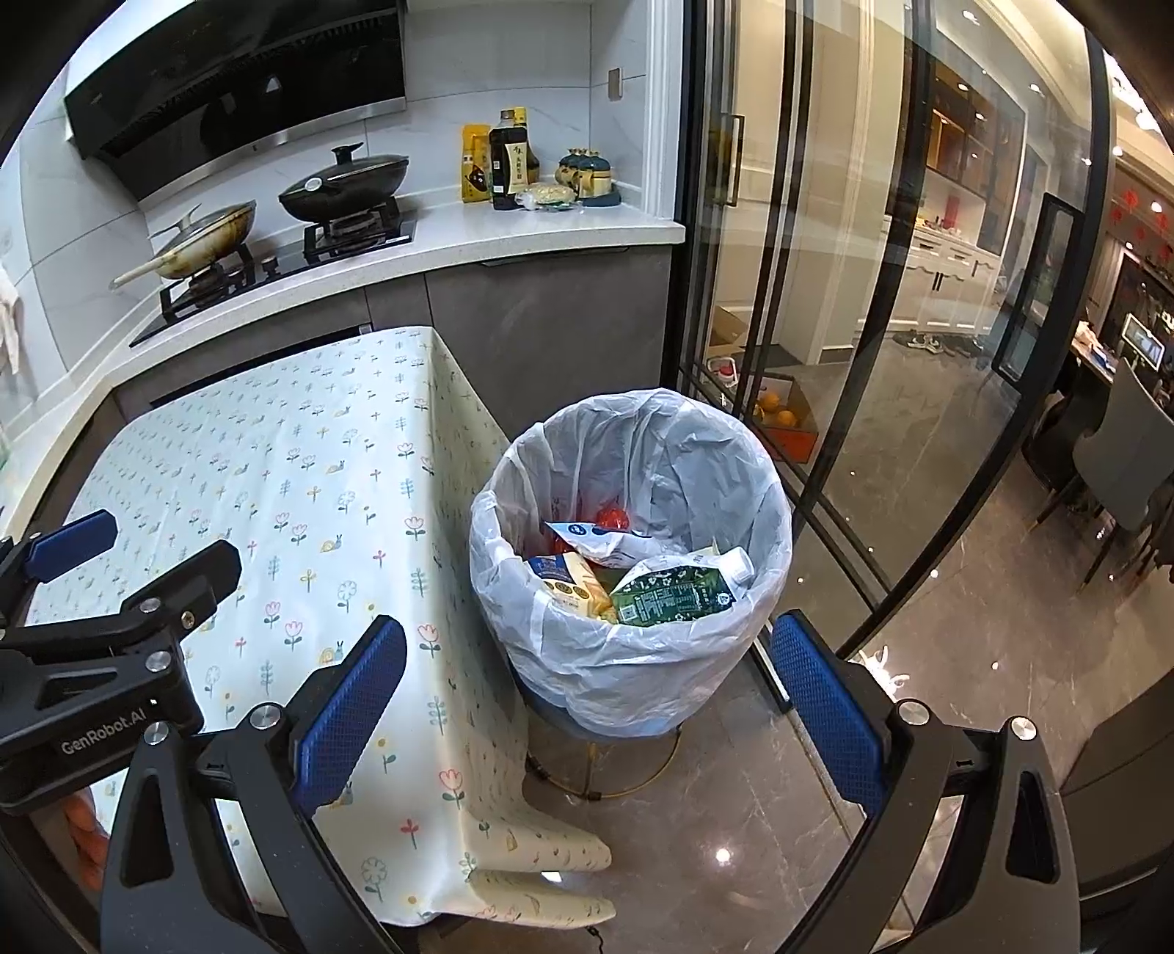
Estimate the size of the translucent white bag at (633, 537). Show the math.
True size: about 30.8 cm
Edges: (528, 688), (723, 412)
Size in pixels = sqrt((723 - 528)^2 + (688 - 412)^2) = 338 px
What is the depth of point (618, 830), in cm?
75.0
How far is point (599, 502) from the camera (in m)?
0.526
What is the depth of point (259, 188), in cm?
83.1
